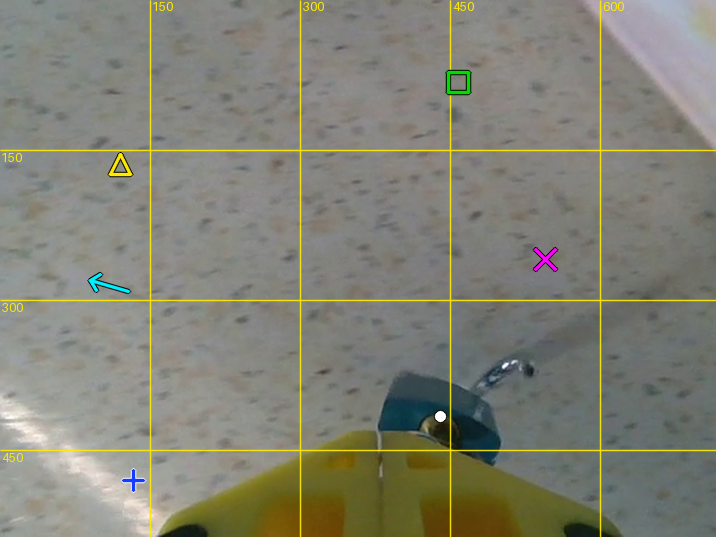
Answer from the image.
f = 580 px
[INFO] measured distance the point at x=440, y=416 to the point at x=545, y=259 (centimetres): 6.2
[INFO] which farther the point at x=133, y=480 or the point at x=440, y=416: point at x=133, y=480
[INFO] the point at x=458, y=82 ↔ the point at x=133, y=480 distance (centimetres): 13.9
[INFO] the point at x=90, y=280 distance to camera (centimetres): 15.3
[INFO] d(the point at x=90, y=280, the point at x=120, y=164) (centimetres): 3.2
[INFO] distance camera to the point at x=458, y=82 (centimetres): 16.2
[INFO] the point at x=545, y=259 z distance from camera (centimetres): 16.3
